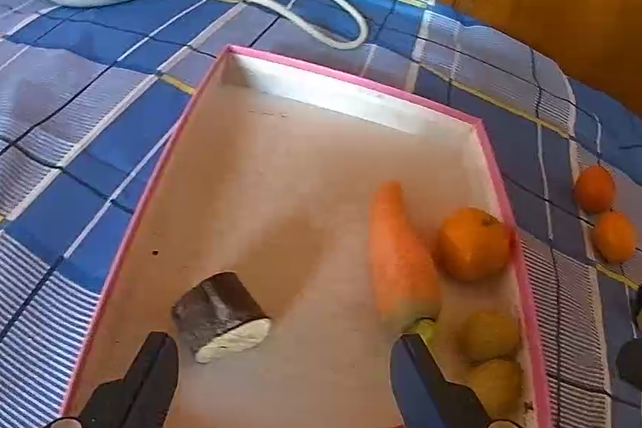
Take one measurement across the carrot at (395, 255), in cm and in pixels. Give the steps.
Actual span ≈ 2.9 cm
Edges: (370, 260), (428, 249)
Span in pixels = sqrt((428 - 370)^2 + (260 - 249)^2) = 59 px
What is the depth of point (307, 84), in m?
0.298
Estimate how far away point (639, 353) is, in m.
0.132
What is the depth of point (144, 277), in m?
0.195
